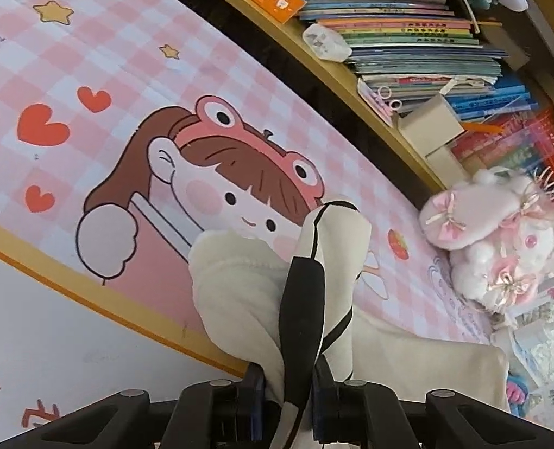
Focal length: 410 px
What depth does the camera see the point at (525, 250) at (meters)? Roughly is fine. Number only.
0.45

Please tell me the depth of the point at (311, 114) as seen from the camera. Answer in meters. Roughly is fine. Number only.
0.44

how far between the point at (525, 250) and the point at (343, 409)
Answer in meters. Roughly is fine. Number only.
0.47

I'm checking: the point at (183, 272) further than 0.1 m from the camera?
yes

